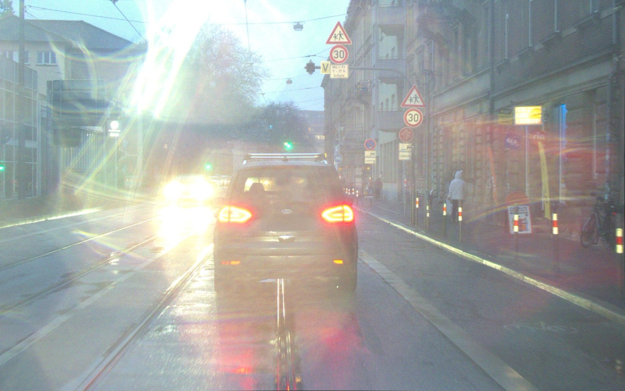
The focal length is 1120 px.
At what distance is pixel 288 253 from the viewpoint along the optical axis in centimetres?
1315

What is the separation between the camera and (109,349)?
9927 mm

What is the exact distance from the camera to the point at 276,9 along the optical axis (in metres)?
35.0

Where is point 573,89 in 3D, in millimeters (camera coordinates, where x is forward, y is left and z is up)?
(26343, -6220, 2398)

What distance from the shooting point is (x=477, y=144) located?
132 feet

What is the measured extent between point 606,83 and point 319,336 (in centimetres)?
1284

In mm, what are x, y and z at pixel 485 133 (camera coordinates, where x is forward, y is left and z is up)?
(38677, -6077, 2009)

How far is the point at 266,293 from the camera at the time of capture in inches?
518

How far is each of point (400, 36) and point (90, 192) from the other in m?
18.6

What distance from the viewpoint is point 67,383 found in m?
8.19

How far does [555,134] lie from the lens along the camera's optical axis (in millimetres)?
27978

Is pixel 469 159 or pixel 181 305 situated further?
pixel 469 159

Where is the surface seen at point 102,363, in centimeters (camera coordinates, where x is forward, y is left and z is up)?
(895, 167, -137)

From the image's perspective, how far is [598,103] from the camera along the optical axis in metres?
24.7

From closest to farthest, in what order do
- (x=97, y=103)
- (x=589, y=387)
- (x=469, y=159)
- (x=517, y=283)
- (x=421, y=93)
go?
(x=589, y=387) < (x=517, y=283) < (x=421, y=93) < (x=469, y=159) < (x=97, y=103)

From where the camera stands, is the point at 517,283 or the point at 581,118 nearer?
the point at 517,283

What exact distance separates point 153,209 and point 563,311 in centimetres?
512

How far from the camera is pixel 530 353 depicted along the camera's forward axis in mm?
10026

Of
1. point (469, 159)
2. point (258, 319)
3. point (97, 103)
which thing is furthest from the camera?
point (97, 103)

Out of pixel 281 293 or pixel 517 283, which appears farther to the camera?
pixel 517 283

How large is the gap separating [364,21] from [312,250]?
74.7 ft

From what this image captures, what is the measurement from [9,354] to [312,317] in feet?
14.9

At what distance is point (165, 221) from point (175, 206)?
0.21 meters
